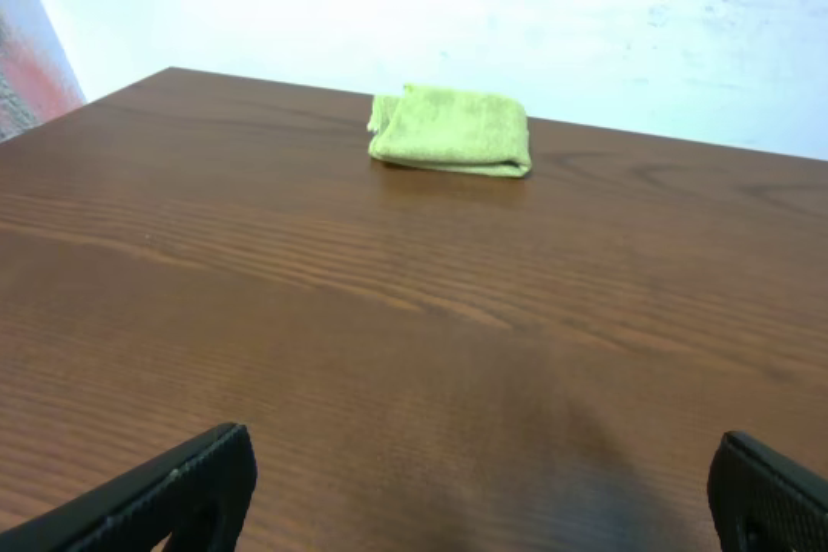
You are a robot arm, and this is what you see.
Input: For alignment with the lime-green cloth near <446, 129>, is a rightward move of the end effector required? Yes or no?
Output: No.
Input: What's the camera depth reading for the lime-green cloth near <446, 129>?
Output: 473 mm.
